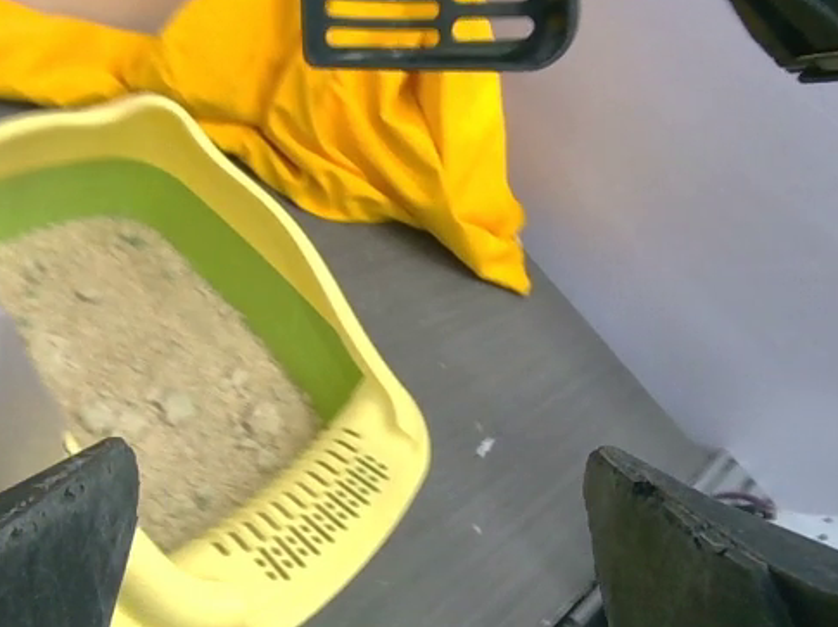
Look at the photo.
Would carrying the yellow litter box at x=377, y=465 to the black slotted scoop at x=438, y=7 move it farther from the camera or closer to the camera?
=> closer
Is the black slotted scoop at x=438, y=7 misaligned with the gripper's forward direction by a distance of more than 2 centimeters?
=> yes
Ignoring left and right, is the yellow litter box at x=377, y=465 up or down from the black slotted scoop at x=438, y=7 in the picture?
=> down
